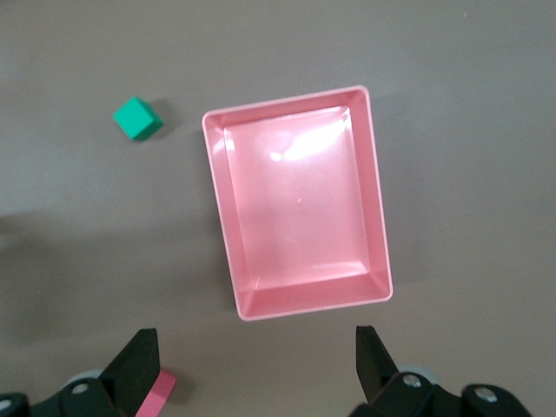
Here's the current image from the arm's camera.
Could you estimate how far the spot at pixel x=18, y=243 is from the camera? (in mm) Approx. 619 mm
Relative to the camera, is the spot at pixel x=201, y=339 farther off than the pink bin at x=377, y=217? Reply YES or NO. YES
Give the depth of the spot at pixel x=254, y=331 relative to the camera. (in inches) Approx. 25 in
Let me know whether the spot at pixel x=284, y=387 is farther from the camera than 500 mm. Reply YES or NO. YES
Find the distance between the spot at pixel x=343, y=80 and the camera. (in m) Approx. 0.56 m
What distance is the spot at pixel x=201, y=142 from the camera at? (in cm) Approx. 58 cm
